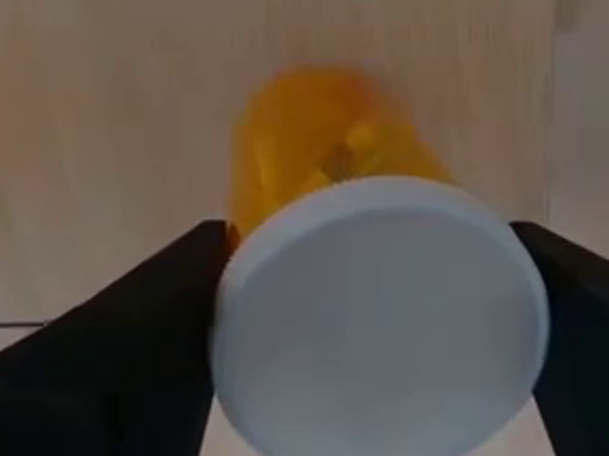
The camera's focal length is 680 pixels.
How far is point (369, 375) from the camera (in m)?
0.087
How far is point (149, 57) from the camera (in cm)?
14.5
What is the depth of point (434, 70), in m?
0.142
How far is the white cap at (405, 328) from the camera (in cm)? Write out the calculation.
True span ~ 4.2 cm
Endpoints: (216, 328), (547, 328)
Span in the image = 547 - 216 = 331 px
Depth = focal length * true span / span in the image = 680 * 4.2 / 331 = 8.6 cm
